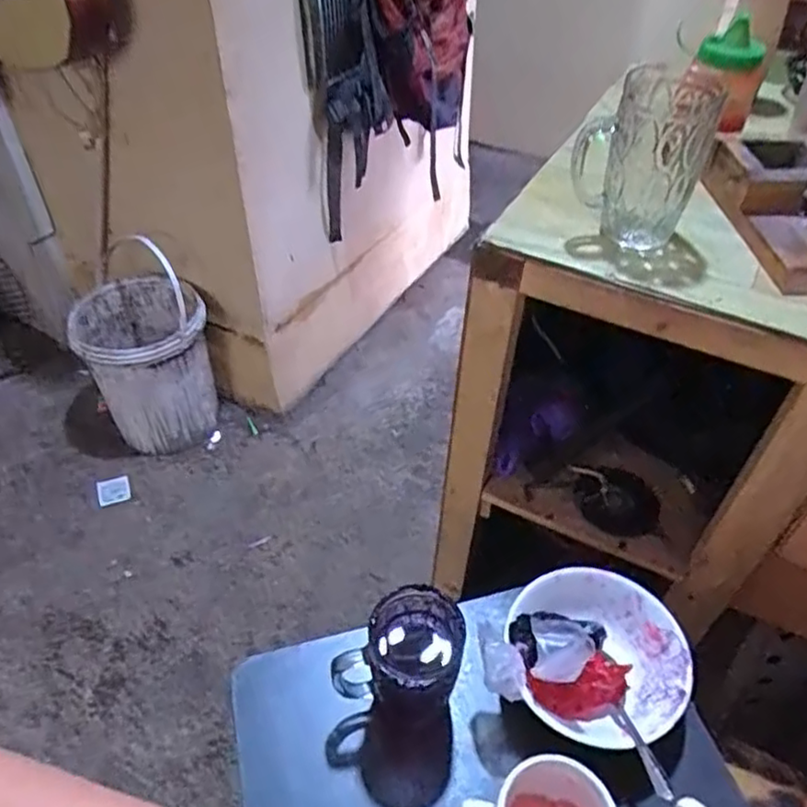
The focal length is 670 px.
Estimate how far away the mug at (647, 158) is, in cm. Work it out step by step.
Edges: (702, 70), (622, 248)
Physical span ≈ 16.3 cm
Span in pixels = √((702 − 622)² + (248 − 70)²) = 195 px
Depth = focal length × physical span ÷ span in pixels = 670 × 16.3 ÷ 195 = 56.0 cm
